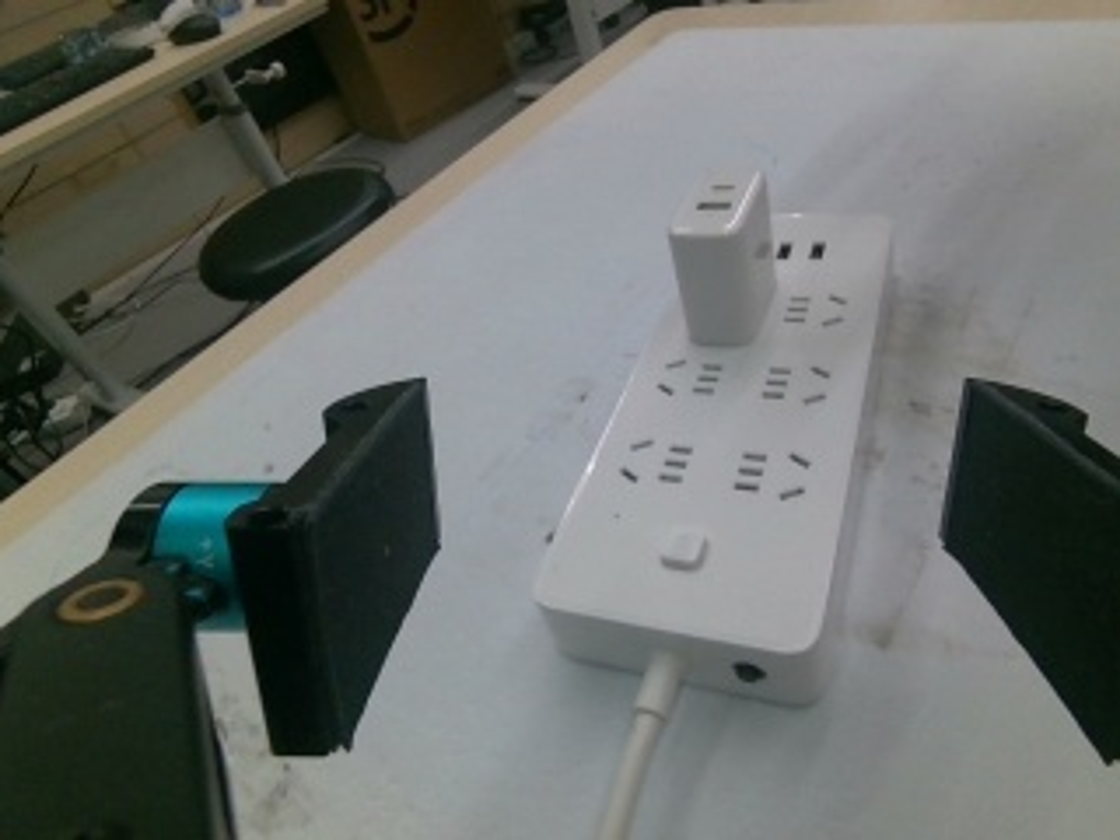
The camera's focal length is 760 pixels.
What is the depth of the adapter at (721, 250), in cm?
27.9
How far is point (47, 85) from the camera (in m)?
1.227
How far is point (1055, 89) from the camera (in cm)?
43.7
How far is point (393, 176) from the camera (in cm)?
231.6
